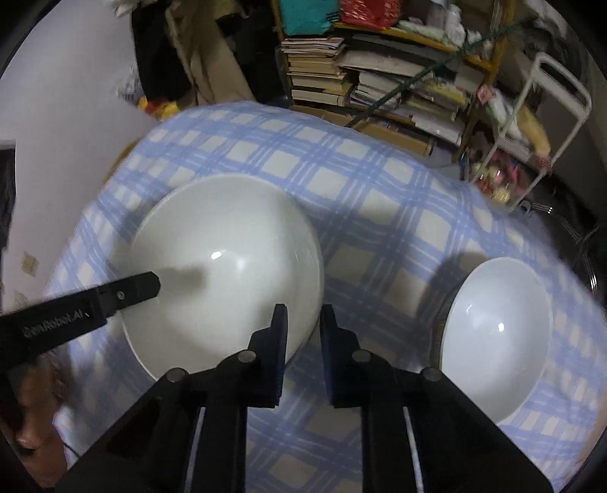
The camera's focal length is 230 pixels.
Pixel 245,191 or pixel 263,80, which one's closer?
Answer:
Pixel 245,191
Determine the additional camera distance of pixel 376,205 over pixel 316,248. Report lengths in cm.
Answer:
6.7 cm
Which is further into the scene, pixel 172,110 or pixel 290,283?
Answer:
Pixel 172,110
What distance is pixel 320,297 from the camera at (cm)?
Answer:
10.7 cm
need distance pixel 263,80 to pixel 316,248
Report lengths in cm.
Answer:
91.6 cm
